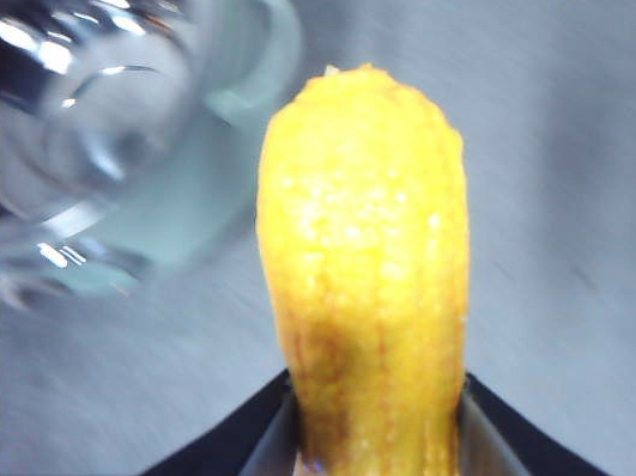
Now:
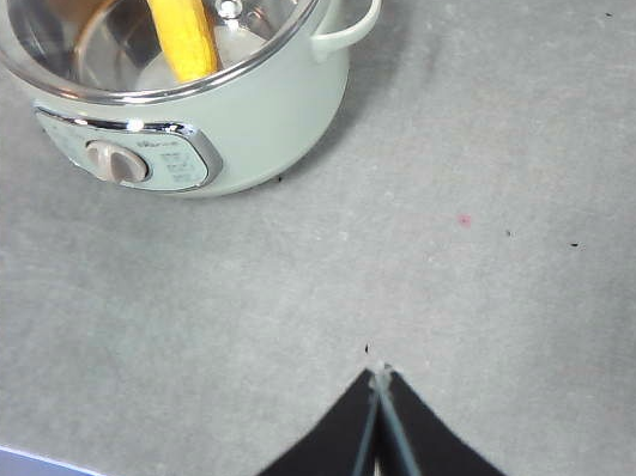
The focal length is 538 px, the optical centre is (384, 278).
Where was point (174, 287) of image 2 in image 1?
[141, 379]
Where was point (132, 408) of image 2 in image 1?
out of view
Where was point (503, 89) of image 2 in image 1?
[496, 78]
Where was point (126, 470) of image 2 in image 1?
out of view
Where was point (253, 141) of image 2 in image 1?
[187, 233]
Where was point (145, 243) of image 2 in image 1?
[102, 330]
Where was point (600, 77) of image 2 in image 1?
[620, 45]
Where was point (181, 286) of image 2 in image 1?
[149, 377]
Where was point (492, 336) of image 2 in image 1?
hidden
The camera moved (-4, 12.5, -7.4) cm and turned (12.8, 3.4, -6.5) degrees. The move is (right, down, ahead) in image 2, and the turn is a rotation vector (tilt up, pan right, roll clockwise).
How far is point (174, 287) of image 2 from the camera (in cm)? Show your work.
In image 1: (141, 379)
Lens distortion: small
With the camera's turn undone = (141, 379) rotated by (-12.8, -3.4, 6.5) degrees = (65, 482)
Shift in y = 482 - 287 = 195 px
Pixels from centre = 482 - 278 = 204 px
Depth = (focal length · move down - pixels from centre · move ahead) / shift = (538 · 12.5 - 204 · (-7.4)) / 195 = (6725 - (-1509.6)) / 195 = 8234.6 / 195 = 42.2 cm
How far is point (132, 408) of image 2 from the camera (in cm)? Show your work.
In image 1: out of view, so can't triangulate
Depth by eye ≈ 39.1 cm
